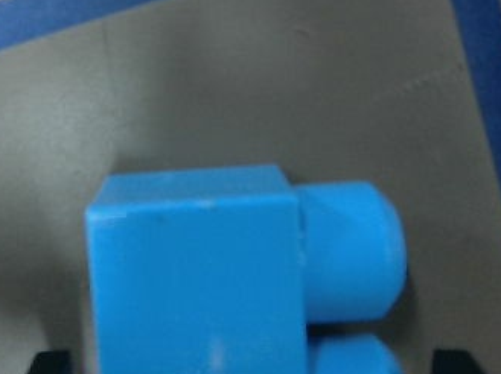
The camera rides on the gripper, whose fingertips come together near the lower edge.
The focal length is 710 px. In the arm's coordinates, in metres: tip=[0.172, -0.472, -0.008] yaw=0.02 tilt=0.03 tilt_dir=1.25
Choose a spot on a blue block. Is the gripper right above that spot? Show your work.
Blue block: at (210, 260)
Going straight down, the gripper lands at: (258, 372)
Gap right in the picture ≈ -0.010 m
Gap up in the picture ≈ 0.036 m
Picture right, in the arm's axes = (cos(yaw), sin(yaw)) = (cos(0.02), sin(0.02)) = (1.000, 0.020)
Picture up, in the arm's axes = (-sin(yaw), cos(yaw)) = (-0.020, 1.000)
Move = gap right * picture right + gap up * picture up = -0.010 * (1.000, 0.020) + 0.036 * (-0.020, 1.000) = (-0.011, 0.036) m
Goal = tip + move = (0.172, -0.472) + (-0.011, 0.036) = (0.161, -0.436) m
Distance to move = sqrt((-0.011)^2 + 0.036^2) = 0.038 m
Lined up (within 0.02 m)? 0.038 >= 0.02, so no
